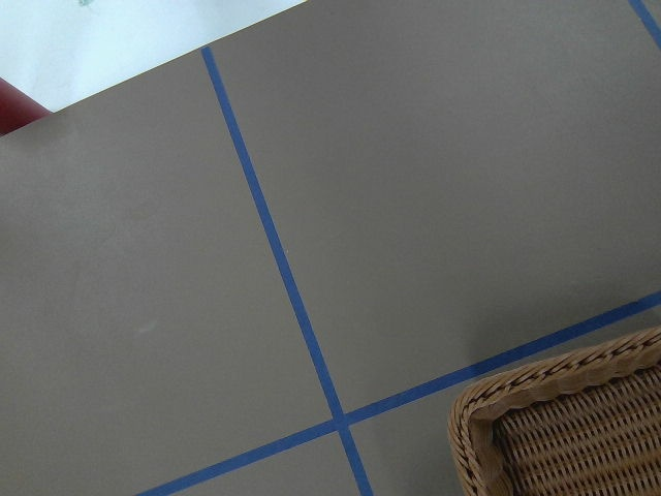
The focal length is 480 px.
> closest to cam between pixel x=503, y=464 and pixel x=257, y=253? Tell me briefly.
pixel x=503, y=464
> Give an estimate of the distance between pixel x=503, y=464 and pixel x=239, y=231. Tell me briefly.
Just about 306 millimetres.
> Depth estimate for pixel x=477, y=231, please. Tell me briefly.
Roughly 433 millimetres from the viewpoint.
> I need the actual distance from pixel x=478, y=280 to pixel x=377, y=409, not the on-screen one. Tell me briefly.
roughly 144 millimetres
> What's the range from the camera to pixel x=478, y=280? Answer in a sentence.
The camera is 424 millimetres from pixel x=478, y=280.
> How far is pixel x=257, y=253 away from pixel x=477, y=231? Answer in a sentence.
They're about 205 millimetres apart.
